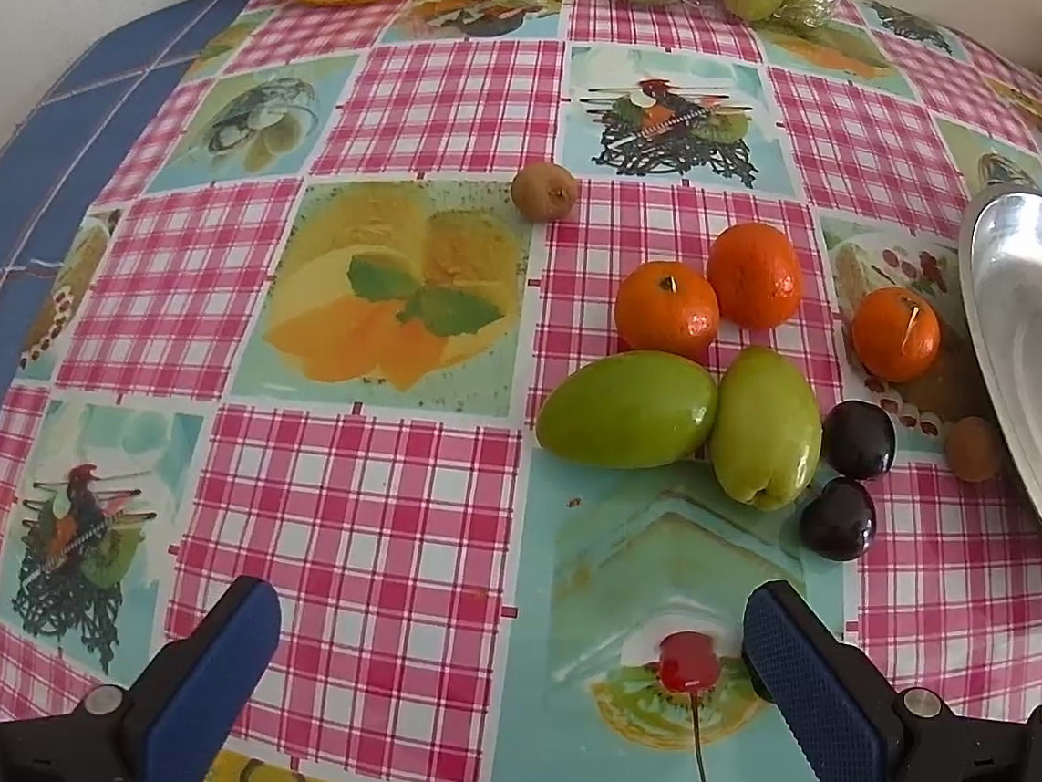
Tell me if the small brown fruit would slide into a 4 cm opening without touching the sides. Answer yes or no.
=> yes
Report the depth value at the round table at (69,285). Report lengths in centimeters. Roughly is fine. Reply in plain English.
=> Seen from the camera, the round table lies at a depth of 25 cm.
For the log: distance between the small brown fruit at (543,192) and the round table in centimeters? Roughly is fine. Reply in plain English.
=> The vector from the small brown fruit to the round table has a length of 27 cm.
